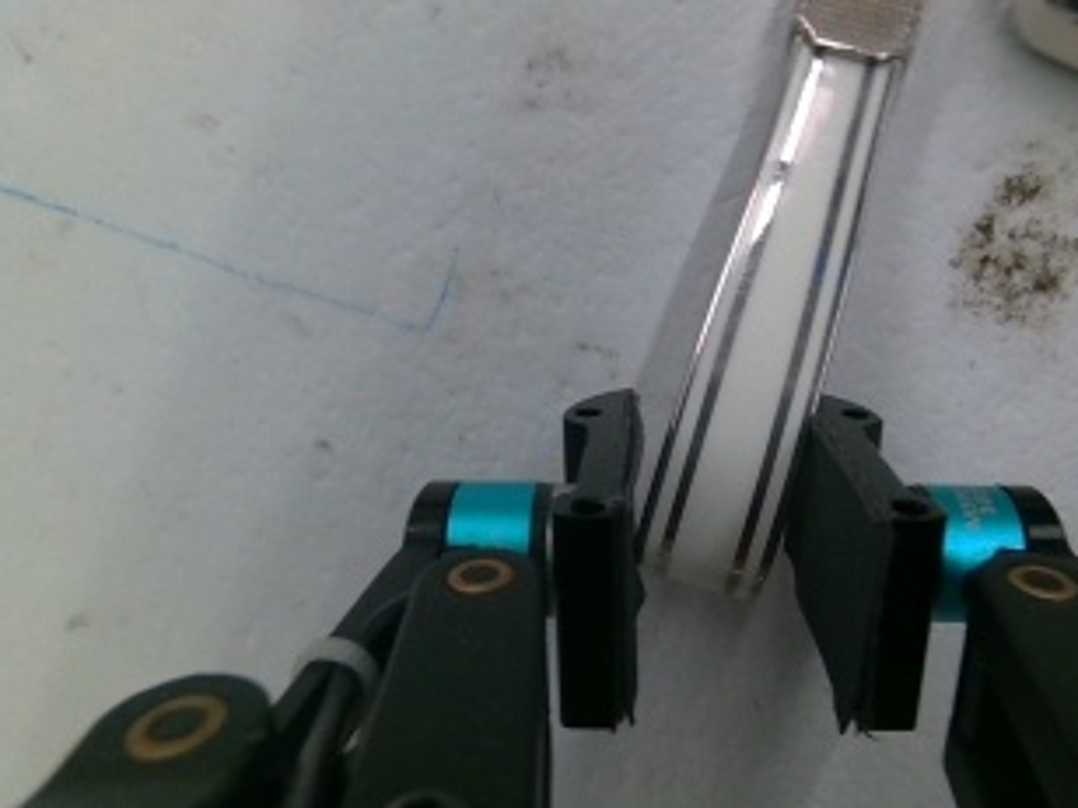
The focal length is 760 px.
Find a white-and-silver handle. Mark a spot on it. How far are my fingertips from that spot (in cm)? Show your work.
Where the fingertips would meet: pixel (705, 470), depth ≈ 11.4 cm
White-and-silver handle: pixel (764, 397), depth ≈ 9.8 cm
Ahead = object depth - fingertip depth = 9.8 - 11.4 = -1.6 cm
Right of the fingertips ≈ 0.6 cm
Down from the fingertips ≈ -1.0 cm
Distance = sqrt(ahead^2 + right^2 + down^2) = sqrt((-1.6)^2 + 0.6^2 + (-1.0)^2) = 2.0 cm
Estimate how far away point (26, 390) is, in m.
0.118
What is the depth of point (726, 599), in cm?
11.6
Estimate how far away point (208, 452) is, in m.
0.118
